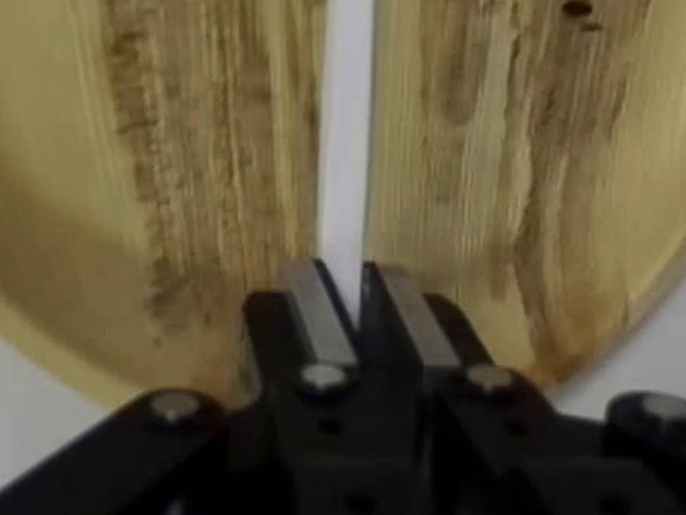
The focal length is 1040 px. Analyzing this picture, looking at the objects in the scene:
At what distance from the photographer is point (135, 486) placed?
105 millimetres

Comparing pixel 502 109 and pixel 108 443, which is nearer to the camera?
pixel 108 443

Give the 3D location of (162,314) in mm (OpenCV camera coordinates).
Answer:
(-47, 15, 269)

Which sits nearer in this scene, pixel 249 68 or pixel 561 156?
pixel 249 68

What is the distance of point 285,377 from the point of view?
0.129 m

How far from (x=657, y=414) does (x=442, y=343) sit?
27 millimetres

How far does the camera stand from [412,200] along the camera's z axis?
0.980 ft

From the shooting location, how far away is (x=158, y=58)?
25.8cm

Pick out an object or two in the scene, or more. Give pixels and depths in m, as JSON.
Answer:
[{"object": "round plate", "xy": [173, 12], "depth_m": 0.258}]

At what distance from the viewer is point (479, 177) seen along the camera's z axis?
0.307m

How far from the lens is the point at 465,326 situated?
150 mm

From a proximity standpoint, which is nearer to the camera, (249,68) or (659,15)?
(249,68)

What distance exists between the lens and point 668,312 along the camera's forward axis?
352 millimetres

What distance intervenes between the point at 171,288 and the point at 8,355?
46mm

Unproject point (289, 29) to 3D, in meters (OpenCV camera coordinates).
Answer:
(-0.014, -0.060, 0.273)

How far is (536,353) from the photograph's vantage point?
0.994 feet

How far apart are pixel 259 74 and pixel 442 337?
144 mm

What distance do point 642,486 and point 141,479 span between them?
0.048 m
